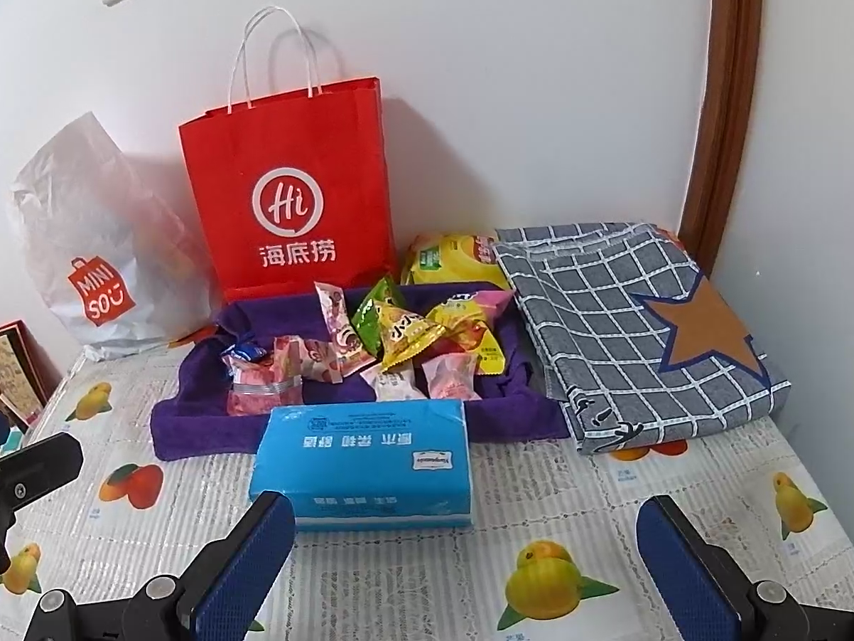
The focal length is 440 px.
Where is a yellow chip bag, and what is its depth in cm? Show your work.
Pixel: (404, 332)
Opposite edges: (381, 335), (444, 329)
Size in pixels = sqrt((444 - 381)^2 + (335 - 329)^2) = 63 px
True size ≈ 6.1 cm
Distance from the camera = focal length * true size / size in pixels = 440 * 6.1 / 63 = 42.6 cm
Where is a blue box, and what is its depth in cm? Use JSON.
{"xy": [364, 464], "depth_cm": 28.2}
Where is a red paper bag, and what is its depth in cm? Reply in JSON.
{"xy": [285, 171], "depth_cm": 40.1}
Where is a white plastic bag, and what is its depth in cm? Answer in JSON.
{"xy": [116, 265], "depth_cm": 38.1}
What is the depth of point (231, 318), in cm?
46.9
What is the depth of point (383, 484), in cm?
27.3
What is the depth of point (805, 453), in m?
0.45
